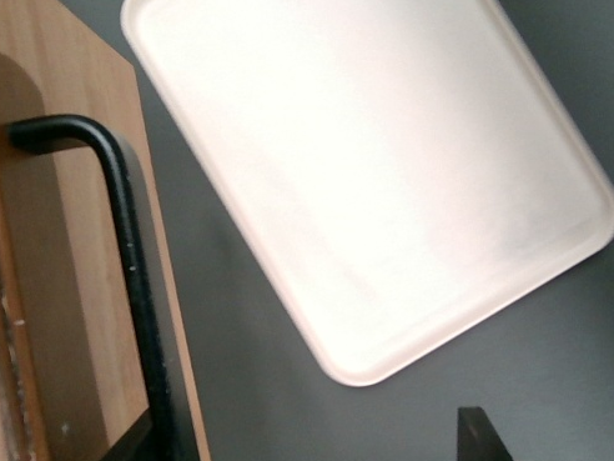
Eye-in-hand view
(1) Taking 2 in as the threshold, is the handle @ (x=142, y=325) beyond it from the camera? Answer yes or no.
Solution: Yes.
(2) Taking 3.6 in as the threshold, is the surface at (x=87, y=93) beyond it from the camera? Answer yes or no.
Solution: Yes.
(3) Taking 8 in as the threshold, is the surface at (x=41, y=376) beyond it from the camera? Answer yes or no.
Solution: No.
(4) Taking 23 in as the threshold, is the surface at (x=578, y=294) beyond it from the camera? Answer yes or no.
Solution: No.
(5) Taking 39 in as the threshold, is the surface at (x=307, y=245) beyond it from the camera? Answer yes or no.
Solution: No.
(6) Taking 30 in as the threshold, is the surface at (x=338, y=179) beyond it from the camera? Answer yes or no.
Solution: No.
